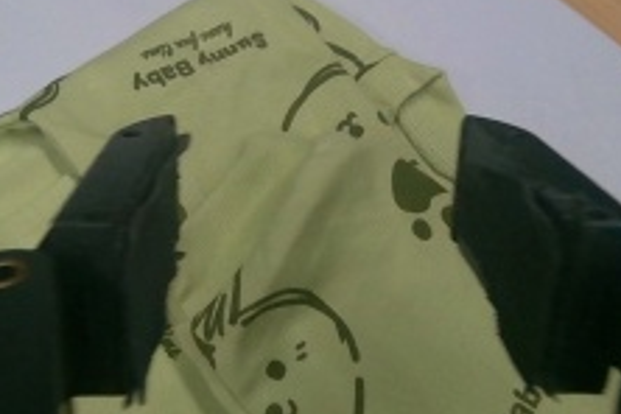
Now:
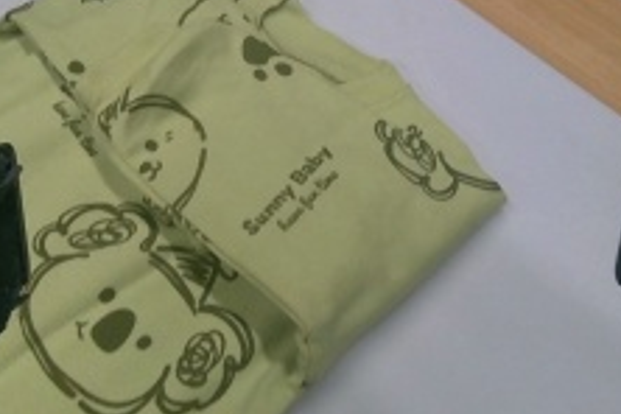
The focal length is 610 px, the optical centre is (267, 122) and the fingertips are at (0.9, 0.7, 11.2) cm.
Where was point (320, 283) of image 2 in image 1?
out of view
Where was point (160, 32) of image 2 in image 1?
[268, 155]
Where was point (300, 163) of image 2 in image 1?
[508, 402]
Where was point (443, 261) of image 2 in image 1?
out of view
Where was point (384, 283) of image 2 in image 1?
out of view
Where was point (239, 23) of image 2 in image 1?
[373, 129]
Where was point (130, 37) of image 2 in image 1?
[220, 163]
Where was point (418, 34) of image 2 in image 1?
[613, 134]
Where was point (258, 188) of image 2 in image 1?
out of view
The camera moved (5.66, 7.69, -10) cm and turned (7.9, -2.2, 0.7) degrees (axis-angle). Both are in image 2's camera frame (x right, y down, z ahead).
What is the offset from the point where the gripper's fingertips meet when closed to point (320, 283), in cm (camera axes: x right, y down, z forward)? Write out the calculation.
In image 1: out of view, so can't triangulate
Estimated depth ≈ 21.3 cm
Right of the camera = (x - centre x) × depth / focal length = (320 - 267) × 21.3 / 610 = 1.9 cm
Down from the camera = (y - centre y) × depth / focal length = (283 - 122) × 21.3 / 610 = 5.6 cm
From the fingertips = (right, down, depth) - fingertips = (1.9, 5.6, 21.3) - (0.9, 0.7, 11.2) = (1.0, 4.9, 10.1) cm
Is that point where the fingertips would close? no
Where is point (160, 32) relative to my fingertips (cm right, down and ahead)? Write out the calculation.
In image 1: (268, 155)
Lens distortion: small
Corrected for the turn = (268, 155) rotated by (-7.9, 2.2, -0.7) degrees = (293, 240)
Disparity in y = 240 - 32 = 208 px
Pixels from centre = 240 - 122 = 118 px
Depth = (focal length × move down - pixels from centre × move ahead) / disparity = (610 × 7.69 - 118 × (-10)) / 208 = (4690.9 - (-1180)) / 208 = 5870.9 / 208 = 28.2 cm
Right of the camera = (x - centre x) × depth / focal length = (160 - 267) × 28.2 / 610 = -4.9 cm
Down from the camera = (y - centre y) × depth / focal length = (32 - 122) × 28.2 / 610 = -4.2 cm
From the fingertips = (right, down, depth) - fingertips = (-4.9, -4.2, 28.2) - (0.9, 0.7, 11.2) = (-5.8, -4.9, 17.0) cm
Is that point where the fingertips would close? no
